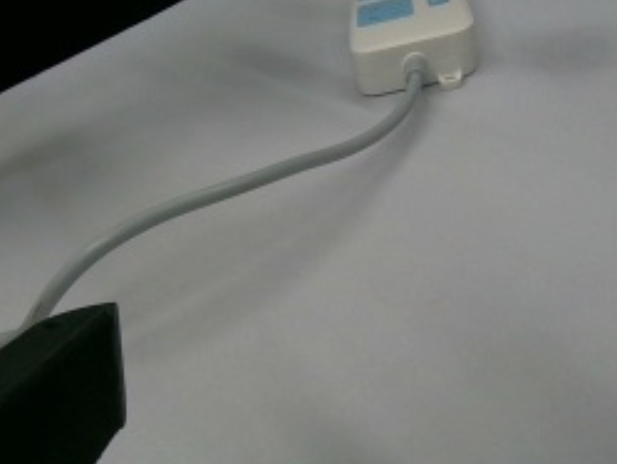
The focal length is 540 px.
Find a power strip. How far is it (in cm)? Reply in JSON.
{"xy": [410, 16], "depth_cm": 30.8}
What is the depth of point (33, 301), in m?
0.277
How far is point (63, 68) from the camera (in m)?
0.506
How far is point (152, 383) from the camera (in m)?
0.217
